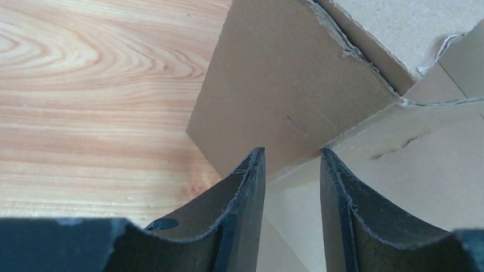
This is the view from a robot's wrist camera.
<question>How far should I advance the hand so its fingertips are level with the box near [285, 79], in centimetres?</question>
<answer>1.7 cm</answer>
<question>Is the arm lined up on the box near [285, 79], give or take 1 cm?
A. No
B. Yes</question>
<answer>A</answer>
